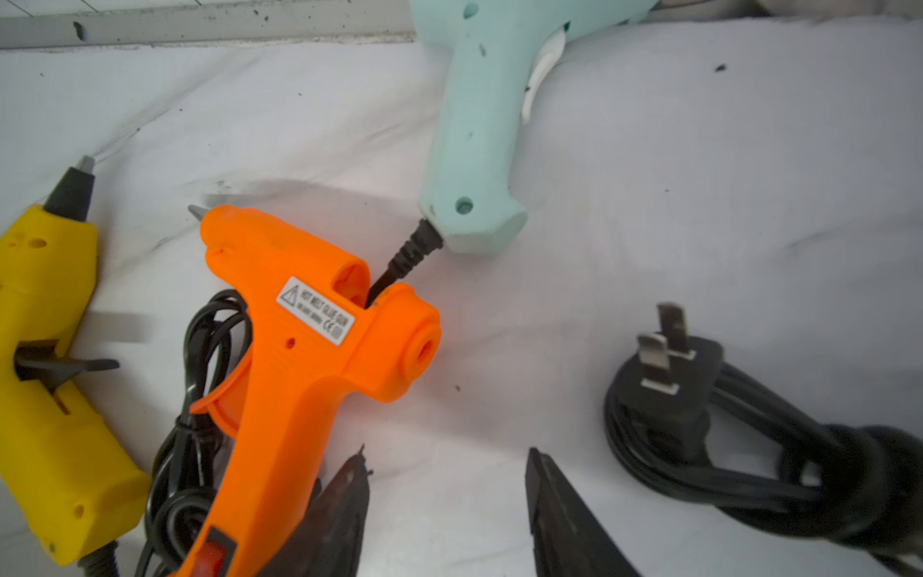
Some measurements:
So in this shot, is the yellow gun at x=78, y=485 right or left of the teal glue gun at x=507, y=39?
left
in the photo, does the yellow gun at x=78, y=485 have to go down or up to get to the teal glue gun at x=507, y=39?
up
